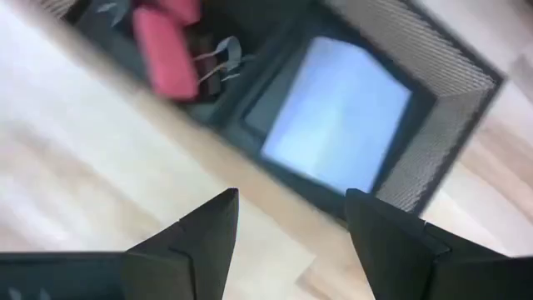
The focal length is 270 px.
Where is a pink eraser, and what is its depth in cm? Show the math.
Pixel: (160, 37)
Endpoints: (145, 60), (187, 46)
Size in the image = √((187 − 145)² + (60 − 46)²) = 44 px
Real size ≈ 2.4 cm
Distance = focal length × real size ÷ size in the image = 270 × 2.4 ÷ 44 = 14.7 cm
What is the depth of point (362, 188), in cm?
16.8
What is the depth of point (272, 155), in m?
0.17
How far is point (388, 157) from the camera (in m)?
0.17
